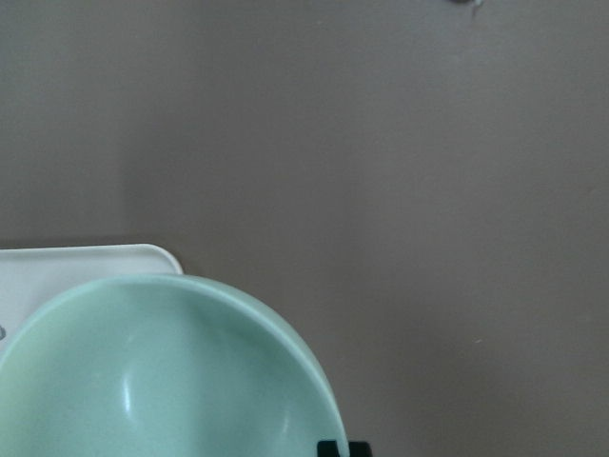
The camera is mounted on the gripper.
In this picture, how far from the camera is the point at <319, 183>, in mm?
356 millimeters.

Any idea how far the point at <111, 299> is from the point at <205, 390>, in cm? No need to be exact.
6 centimeters.

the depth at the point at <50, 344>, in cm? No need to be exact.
19 centimeters.

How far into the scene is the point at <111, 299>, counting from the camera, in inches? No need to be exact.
8 inches.

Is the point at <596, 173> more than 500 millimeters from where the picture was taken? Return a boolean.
False

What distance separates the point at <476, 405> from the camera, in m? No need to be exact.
0.34 meters.

